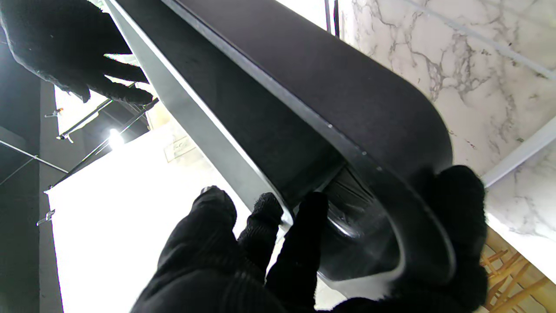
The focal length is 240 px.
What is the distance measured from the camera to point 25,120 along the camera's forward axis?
2928 mm

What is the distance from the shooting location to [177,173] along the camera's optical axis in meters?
0.865

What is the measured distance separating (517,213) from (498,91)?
19.5cm

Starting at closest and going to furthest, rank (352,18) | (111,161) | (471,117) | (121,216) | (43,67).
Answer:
(43,67) → (471,117) → (352,18) → (121,216) → (111,161)

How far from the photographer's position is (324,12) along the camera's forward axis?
45.1cm

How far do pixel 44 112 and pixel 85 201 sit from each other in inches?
134.01

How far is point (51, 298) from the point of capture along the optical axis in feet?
6.176

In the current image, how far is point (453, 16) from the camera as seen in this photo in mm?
252

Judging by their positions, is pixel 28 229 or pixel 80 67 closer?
pixel 80 67

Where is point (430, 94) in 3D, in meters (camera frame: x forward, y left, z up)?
(0.348, -0.232, 0.106)

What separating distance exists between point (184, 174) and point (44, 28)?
25.50 inches

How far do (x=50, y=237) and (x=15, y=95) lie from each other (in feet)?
7.355

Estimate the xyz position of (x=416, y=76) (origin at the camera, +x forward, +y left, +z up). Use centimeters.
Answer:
(35.0, -21.3, 13.3)

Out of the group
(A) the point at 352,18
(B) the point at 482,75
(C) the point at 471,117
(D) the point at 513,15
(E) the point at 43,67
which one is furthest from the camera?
(A) the point at 352,18

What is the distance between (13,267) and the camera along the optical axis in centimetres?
208.0

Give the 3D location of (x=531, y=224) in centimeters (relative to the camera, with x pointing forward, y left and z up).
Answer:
(32.1, -35.8, -8.1)

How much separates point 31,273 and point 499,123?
10.141ft

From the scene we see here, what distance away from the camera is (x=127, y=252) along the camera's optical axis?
0.753 metres

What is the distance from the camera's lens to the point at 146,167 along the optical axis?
92.1 centimetres

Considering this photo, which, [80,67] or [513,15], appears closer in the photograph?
[513,15]

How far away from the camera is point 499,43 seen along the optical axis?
22.8 cm

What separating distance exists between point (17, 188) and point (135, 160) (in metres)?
2.780
